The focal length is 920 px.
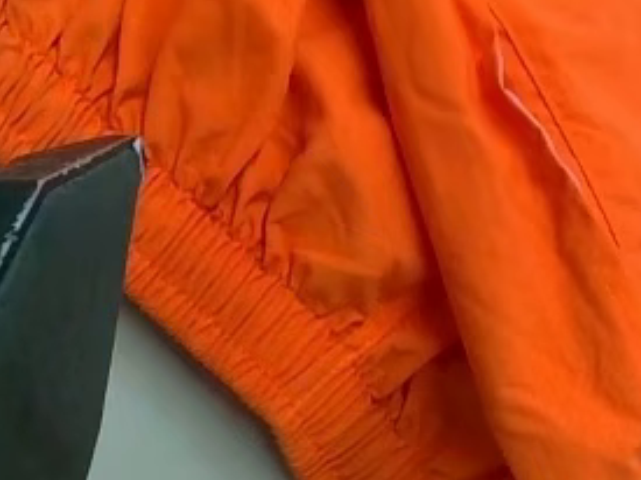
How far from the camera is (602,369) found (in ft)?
0.624

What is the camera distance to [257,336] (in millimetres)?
188

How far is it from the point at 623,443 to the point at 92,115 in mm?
125

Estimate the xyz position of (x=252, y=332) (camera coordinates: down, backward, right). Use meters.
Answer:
(0.018, -0.187, -0.013)

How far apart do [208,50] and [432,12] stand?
0.166ft

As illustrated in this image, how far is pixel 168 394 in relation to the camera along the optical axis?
192 mm

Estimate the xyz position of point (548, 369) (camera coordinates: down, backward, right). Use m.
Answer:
(0.026, -0.189, 0.046)

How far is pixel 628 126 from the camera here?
0.698 feet

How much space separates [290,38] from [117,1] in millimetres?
38

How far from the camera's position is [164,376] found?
19.2cm

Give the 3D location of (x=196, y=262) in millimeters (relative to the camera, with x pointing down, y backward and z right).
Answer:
(4, -187, -24)

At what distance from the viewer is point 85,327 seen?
0.084 metres

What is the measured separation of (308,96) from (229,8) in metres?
0.026

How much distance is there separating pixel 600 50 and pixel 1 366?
190mm

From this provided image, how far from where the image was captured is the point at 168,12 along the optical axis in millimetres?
201

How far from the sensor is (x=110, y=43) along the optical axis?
19.6 centimetres

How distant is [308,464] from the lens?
0.624 ft

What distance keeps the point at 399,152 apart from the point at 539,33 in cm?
4.5
